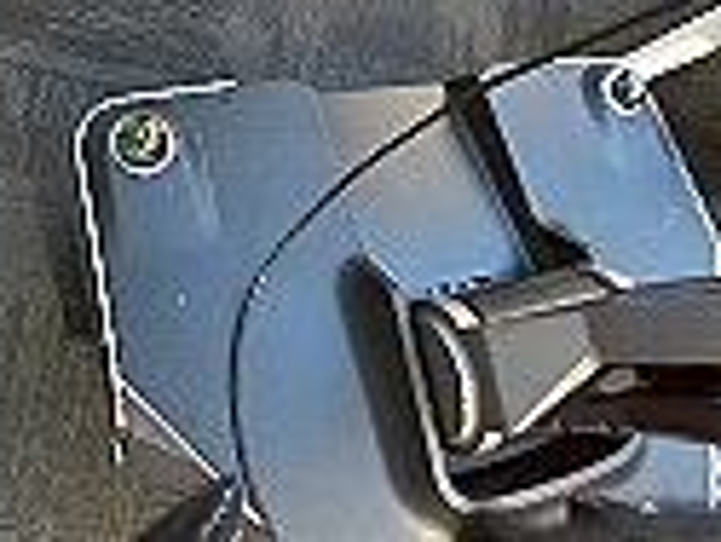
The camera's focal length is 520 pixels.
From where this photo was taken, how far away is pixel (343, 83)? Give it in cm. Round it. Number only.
81
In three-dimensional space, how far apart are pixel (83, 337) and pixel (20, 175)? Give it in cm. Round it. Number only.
22
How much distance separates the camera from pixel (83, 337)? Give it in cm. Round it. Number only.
61
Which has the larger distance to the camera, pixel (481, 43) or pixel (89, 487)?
pixel (481, 43)
